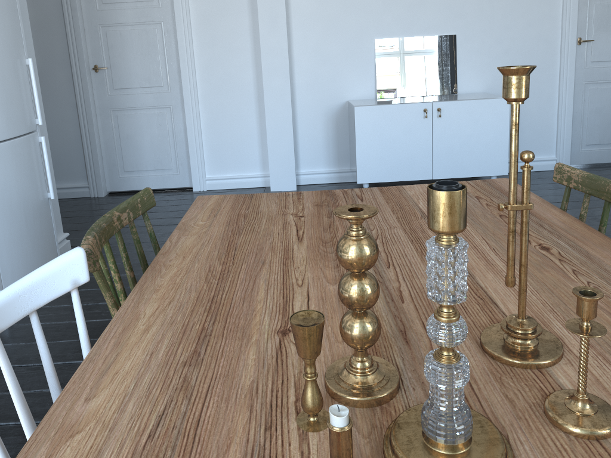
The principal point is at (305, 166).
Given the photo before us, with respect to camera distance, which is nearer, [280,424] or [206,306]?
[280,424]

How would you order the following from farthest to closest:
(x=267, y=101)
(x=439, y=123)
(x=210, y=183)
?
(x=210, y=183) → (x=267, y=101) → (x=439, y=123)

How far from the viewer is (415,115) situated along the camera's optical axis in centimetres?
407

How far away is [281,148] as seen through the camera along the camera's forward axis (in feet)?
14.7

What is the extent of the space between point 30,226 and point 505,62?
384 cm

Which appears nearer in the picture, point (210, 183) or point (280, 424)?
point (280, 424)

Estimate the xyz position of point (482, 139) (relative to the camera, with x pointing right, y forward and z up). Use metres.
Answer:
(1.38, 4.11, 0.21)

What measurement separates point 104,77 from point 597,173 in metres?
4.34

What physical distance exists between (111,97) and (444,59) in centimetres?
291

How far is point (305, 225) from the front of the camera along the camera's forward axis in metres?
1.38

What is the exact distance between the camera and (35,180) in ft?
9.36

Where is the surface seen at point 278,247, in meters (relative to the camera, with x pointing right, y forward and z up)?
(-0.06, 1.22, -0.19)

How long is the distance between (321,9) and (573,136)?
2540 mm

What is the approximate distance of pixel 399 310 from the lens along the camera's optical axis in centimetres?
90

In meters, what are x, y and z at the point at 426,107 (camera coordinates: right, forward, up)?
(0.93, 4.05, 0.46)

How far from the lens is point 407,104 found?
4046mm

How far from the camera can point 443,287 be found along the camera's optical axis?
522 millimetres

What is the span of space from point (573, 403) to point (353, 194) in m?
1.06

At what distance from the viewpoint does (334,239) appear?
1262mm

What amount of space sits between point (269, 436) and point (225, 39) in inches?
163

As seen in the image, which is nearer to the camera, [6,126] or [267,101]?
[6,126]

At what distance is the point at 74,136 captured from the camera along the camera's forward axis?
4.62 meters

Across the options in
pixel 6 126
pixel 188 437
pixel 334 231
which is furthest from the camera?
pixel 6 126
